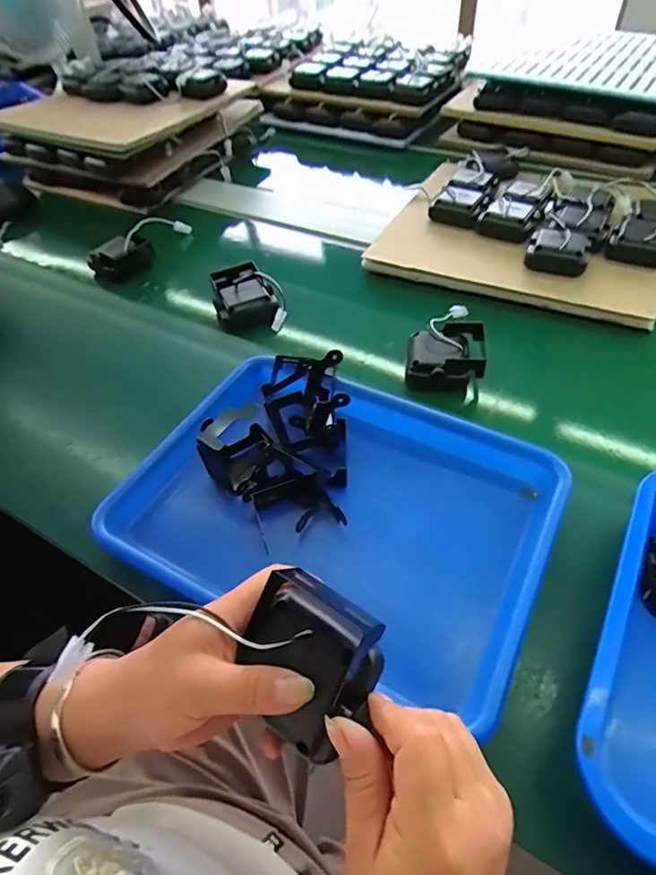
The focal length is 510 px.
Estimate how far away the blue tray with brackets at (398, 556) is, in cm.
42.3
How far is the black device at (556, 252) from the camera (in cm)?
61.6
